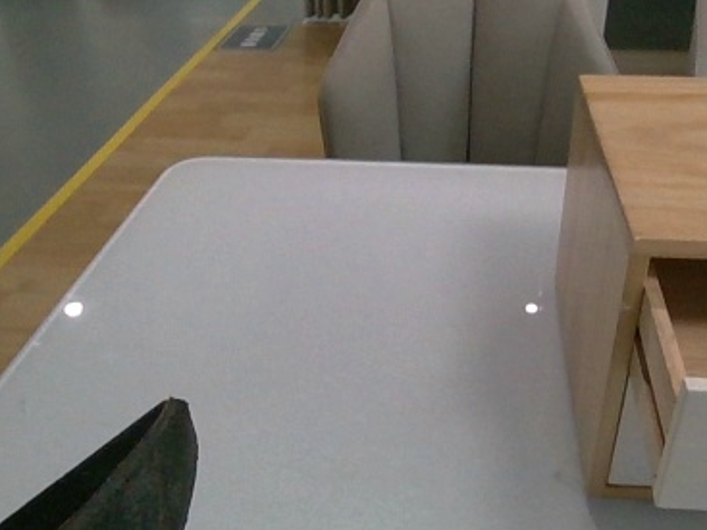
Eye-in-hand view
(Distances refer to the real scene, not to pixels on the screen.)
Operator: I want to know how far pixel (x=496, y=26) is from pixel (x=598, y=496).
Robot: 74.3 cm.
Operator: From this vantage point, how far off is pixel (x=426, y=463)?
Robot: 55.4 cm.
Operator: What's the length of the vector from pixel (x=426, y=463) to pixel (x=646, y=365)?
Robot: 20.3 cm.
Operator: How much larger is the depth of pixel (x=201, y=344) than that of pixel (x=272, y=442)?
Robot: 10.8 cm.
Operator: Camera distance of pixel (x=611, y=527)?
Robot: 49.4 cm.
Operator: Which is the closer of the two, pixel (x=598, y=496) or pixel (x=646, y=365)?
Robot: Pixel (x=646, y=365).
